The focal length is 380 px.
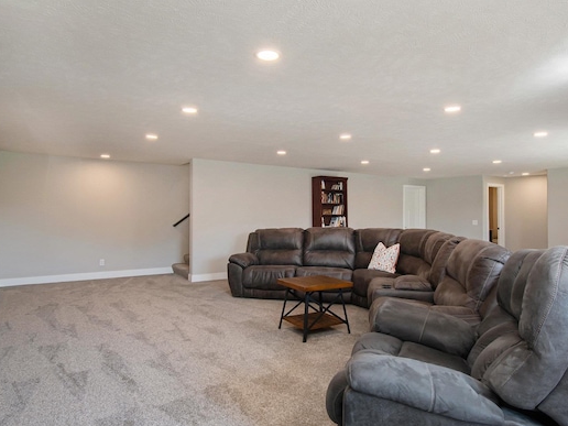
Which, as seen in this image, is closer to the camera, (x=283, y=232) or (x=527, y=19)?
(x=527, y=19)

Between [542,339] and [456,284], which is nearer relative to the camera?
[542,339]

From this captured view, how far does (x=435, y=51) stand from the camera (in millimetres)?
2343

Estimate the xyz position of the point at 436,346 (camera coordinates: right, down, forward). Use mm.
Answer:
(888, 776, 2180)

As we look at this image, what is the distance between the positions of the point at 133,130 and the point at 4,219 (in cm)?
337

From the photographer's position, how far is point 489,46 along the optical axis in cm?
227

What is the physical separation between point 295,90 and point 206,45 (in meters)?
0.99

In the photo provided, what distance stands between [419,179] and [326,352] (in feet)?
26.8

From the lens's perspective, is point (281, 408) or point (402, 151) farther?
point (402, 151)

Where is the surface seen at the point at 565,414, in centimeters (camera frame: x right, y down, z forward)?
(95, 68, 126)

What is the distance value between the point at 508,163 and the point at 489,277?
18.9 feet

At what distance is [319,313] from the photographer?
394 centimetres

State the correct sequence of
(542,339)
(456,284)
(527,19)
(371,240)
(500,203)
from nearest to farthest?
(542,339) → (527,19) → (456,284) → (371,240) → (500,203)

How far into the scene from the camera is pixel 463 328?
2.21m

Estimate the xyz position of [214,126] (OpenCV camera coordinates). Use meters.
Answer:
(-0.80, -0.99, 4.28)

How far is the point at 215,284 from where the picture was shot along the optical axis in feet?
20.9

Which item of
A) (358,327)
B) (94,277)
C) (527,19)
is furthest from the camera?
(94,277)

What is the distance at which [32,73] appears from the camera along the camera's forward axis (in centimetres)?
270

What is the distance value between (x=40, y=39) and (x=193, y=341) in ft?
8.65

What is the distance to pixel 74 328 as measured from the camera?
390 cm

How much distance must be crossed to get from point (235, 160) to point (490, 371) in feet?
19.2

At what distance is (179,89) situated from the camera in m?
3.06

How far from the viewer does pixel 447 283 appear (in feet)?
10.3
